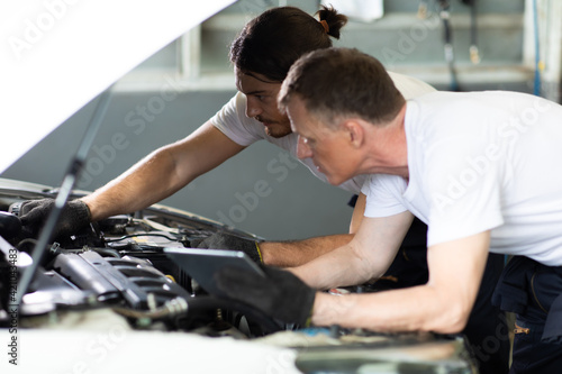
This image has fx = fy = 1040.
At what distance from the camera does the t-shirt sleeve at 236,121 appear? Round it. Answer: Around 2.3 m.
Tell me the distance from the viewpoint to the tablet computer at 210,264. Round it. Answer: About 1.6 m.
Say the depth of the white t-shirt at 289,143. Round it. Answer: 2.3 m from the camera.
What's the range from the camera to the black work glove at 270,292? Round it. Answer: The black work glove at 270,292 sits about 1.6 m away.
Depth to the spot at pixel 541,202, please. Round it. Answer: Looks like 1.7 m.
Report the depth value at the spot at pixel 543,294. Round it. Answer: About 1.9 m from the camera.
